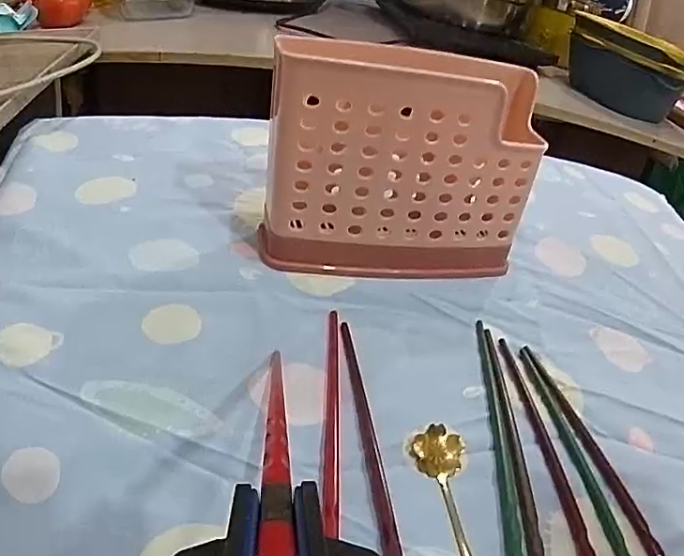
> Estimate how far from the lens the point at x=454, y=344 is. A rough figure will do.
355 millimetres
> please estimate depth for the point at x=324, y=223
A rough figure will do.
377 millimetres
> Tell me the distance between the camera and the point at x=456, y=89. A rough figure will do.
332 millimetres
> State how much farther from the camera the point at x=358, y=258 is than the point at x=397, y=438. A rough figure will do.
108 millimetres
> what depth is the point at x=405, y=71 at
A rough figure will do.
319 millimetres
> In this picture, how far from the camera is the point at x=455, y=271? A rough figure will do.
416 millimetres
